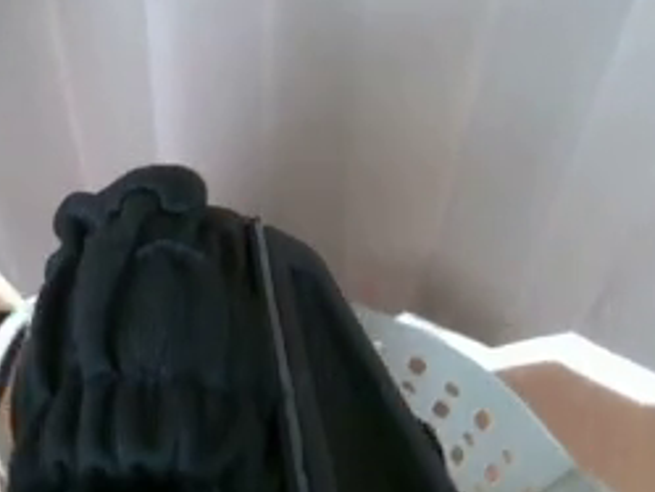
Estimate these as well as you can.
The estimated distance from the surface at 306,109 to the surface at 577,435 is 54 cm.
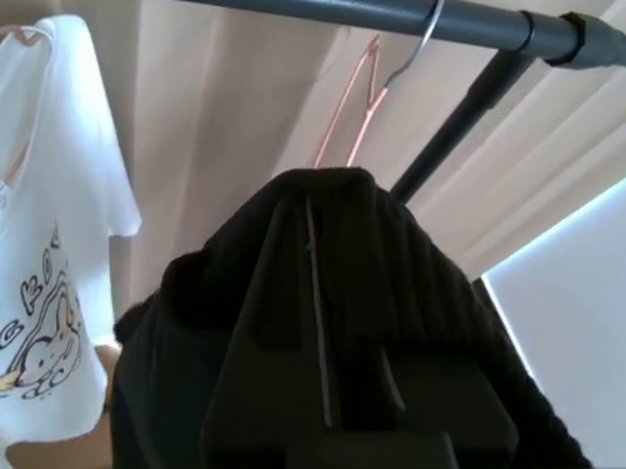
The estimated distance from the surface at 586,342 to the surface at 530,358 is 21 cm.
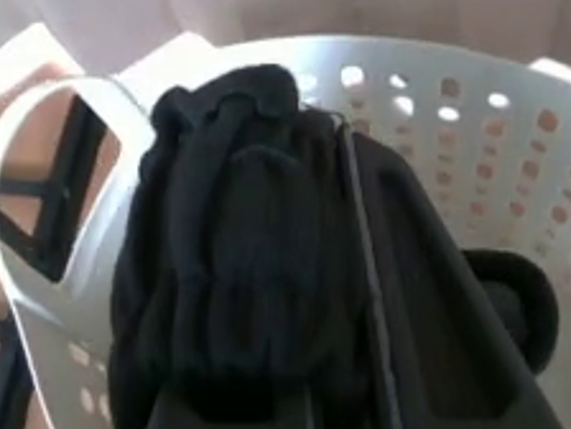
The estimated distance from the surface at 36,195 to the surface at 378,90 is 49 cm.
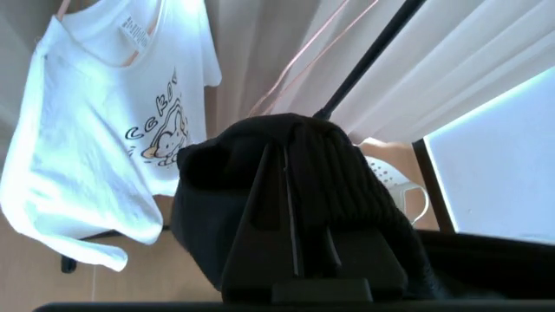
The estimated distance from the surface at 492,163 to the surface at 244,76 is 120 cm.
